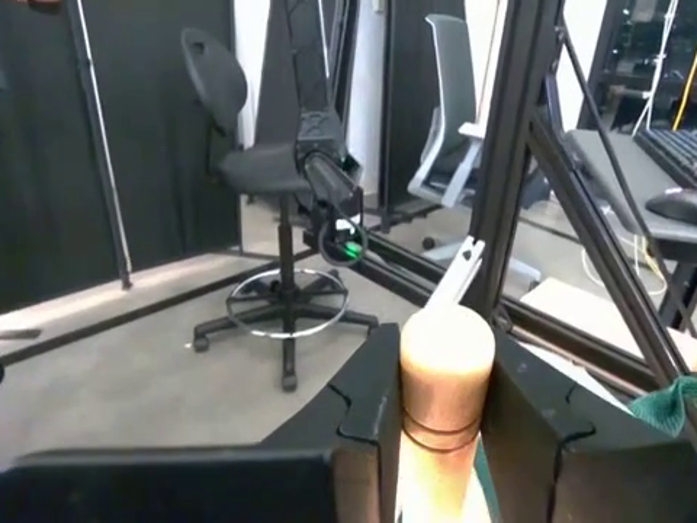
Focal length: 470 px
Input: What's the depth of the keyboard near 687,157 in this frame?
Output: 82 cm.
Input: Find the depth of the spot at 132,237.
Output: 211 cm.
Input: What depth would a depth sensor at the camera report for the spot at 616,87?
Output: 321 cm.
